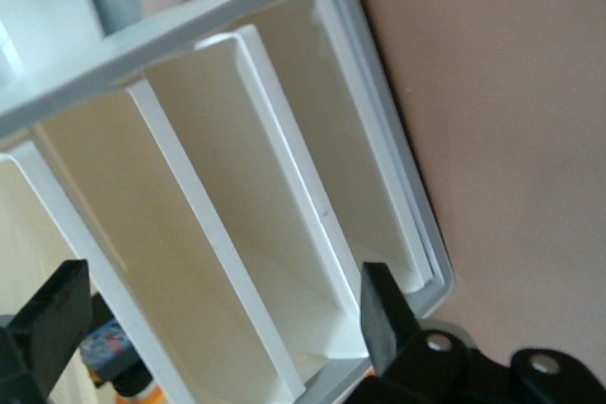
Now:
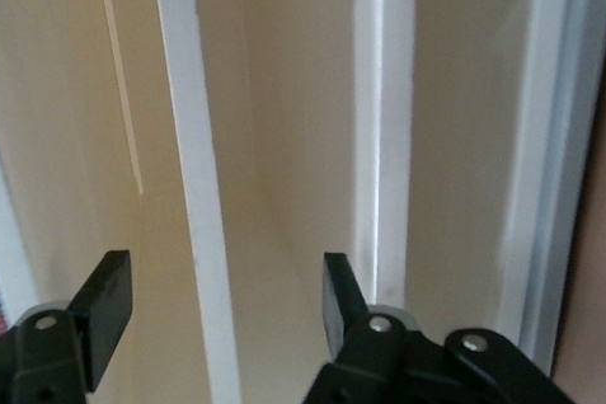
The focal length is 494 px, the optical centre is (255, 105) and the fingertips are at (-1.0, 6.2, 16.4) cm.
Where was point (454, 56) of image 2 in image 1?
[303, 69]
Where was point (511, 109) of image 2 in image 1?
[344, 86]
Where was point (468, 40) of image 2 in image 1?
[306, 57]
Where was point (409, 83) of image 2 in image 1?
[284, 97]
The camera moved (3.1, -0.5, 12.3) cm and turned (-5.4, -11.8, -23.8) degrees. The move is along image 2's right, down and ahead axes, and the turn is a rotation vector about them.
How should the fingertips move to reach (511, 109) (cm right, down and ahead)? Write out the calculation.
Same point in image 1: (344, 86)
Lens distortion: small
Corrected for the turn = (344, 86) rotated by (5.4, 11.8, 23.8) degrees = (462, 100)
Disparity in x = 462 - 511 = -49 px
Pixels from centre = 462 - 255 = 207 px
Depth = (focal length * move right - pixels from centre * move ahead) / disparity = (494 * 3.1 - 207 * 12.3) / (-49) = (1531.4 - 2546.1) / (-49) = -1014.7 / (-49) = 20.7 cm
Right of the camera = (x - centre x) * depth / focal length = (511 - 255) * 20.7 / 494 = 10.7 cm
Down from the camera = (y - centre y) * depth / focal length = (109 - 105) * 20.7 / 494 = 0.2 cm
Offset = (right, down, depth) - fingertips = (10.7, 0.2, 20.7) - (-1.0, 6.2, 16.4) = (11.7, -6.0, 4.3) cm
Between the fingers? no
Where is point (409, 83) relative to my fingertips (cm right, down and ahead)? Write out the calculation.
Same point in image 1: (284, 97)
Lens distortion: small, but the point shifts too little to triangulate reliably
Depth ~ 16.0 cm
Right of the camera = (x - centre x) * depth / focal length = (409 - 255) * 16.0 / 494 = 5.0 cm
Down from the camera = (y - centre y) * depth / focal length = (83 - 105) * 16.0 / 494 = -0.7 cm
Offset = (right, down, depth) - fingertips = (5.0, -0.7, 16.0) - (-1.0, 6.2, 16.4) = (6.0, -6.9, -0.4) cm
Between the fingers? no
